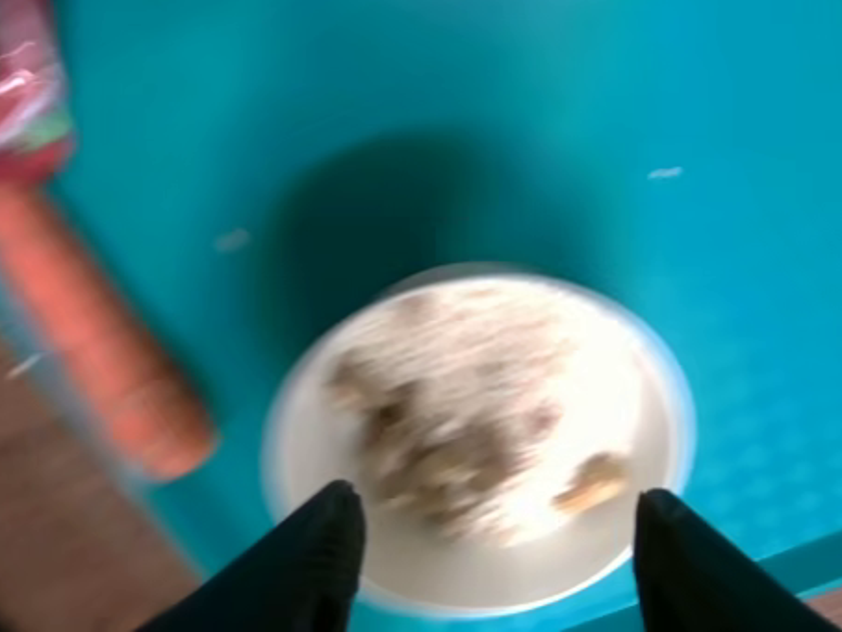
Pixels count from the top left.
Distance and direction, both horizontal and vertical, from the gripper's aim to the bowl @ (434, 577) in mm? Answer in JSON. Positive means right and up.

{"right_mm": -20, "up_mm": -93}

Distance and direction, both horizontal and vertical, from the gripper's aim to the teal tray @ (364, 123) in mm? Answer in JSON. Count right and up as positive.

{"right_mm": -41, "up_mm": 40}

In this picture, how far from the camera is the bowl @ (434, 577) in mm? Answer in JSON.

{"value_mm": 193}

